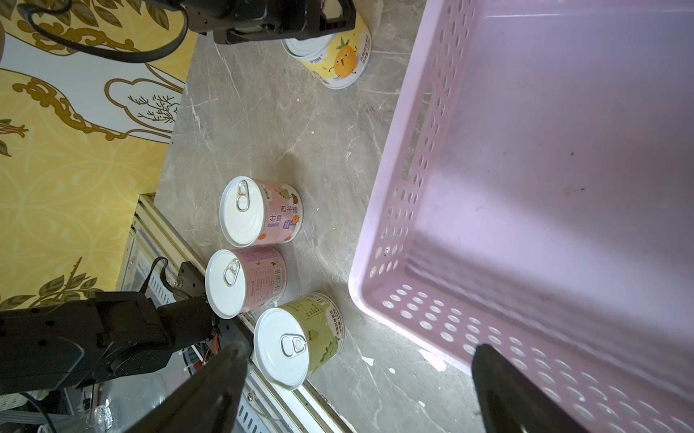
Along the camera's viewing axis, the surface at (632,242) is 171 millimeters out.
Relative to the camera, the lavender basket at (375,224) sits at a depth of 177 millimeters.
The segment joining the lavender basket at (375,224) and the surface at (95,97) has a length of 535 millimeters.
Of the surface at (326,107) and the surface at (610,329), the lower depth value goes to the surface at (610,329).
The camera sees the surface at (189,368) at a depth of 397 millimeters.
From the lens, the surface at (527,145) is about 201 millimeters away.
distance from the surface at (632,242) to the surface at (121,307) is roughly 488 millimeters
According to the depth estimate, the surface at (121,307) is 284 millimeters from the camera.
